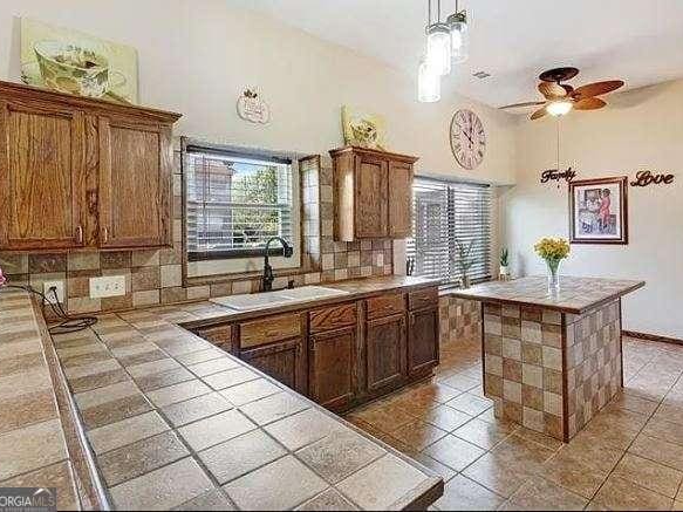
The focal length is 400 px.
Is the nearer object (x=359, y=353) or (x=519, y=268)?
(x=359, y=353)

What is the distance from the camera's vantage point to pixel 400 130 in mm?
3822

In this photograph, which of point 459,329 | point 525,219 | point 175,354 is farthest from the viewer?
point 525,219

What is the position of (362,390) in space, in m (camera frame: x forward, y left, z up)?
(2.74, -0.15, -0.93)

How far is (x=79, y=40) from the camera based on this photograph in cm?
216

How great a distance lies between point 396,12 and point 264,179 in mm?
1527

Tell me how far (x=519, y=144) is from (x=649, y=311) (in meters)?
2.52

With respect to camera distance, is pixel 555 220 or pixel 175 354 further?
pixel 555 220

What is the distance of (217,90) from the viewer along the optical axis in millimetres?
2643

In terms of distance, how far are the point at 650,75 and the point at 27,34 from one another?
513 centimetres

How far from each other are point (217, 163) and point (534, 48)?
9.18ft

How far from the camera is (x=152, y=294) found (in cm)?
240

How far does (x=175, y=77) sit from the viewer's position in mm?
2476

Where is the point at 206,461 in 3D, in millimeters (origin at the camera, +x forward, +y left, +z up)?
(747, 254, -386)

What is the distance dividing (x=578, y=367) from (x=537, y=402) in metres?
0.32

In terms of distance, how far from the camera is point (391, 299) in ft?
9.62

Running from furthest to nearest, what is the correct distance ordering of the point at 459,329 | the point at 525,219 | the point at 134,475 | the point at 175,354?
the point at 525,219, the point at 459,329, the point at 175,354, the point at 134,475

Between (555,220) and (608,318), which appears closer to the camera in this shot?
(608,318)

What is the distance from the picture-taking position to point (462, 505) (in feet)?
1.03

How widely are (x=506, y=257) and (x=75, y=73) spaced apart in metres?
4.89

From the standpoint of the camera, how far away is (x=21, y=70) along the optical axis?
2016 mm

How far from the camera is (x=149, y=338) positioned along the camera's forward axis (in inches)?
66.5

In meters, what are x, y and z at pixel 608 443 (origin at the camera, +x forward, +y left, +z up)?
(2.30, -1.57, -1.10)
